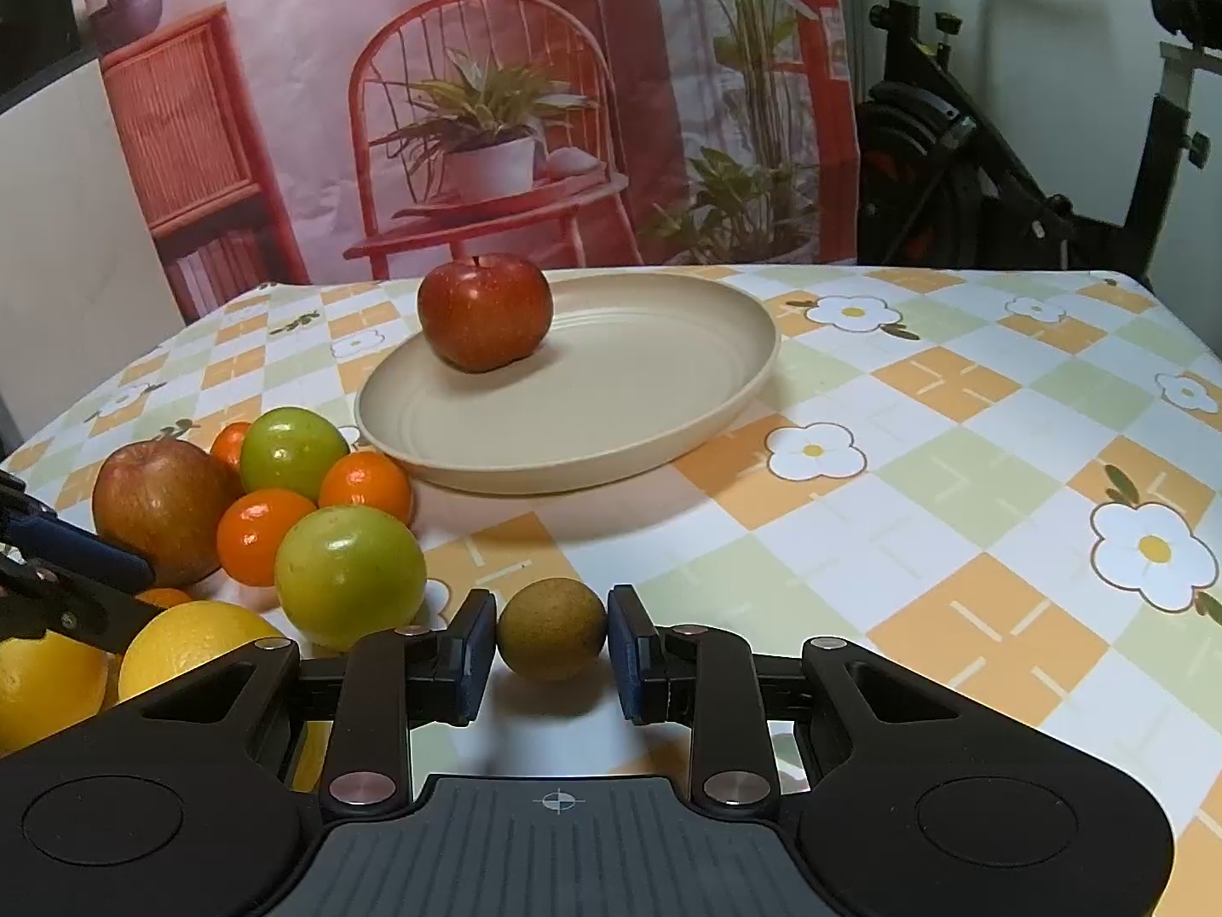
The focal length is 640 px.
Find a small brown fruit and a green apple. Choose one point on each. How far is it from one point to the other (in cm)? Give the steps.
Small brown fruit: pixel (551, 629), depth ~ 13.6 cm
Green apple: pixel (351, 573), depth ~ 17.4 cm
Offset in the image plane ~ 5.8 cm
Depth offset = 17.4 - 13.6 = 3.8 cm
Distance = sqrt(offset in the image plane**2 + depth offset**2) = sqrt(5.8**2 + 3.8**2) = 6.9 cm
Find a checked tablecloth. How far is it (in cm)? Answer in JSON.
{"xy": [965, 454], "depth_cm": 21.0}
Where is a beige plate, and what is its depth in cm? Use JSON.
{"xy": [666, 403], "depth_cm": 27.5}
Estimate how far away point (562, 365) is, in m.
0.327
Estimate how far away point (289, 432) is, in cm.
24.7
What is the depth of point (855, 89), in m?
1.051
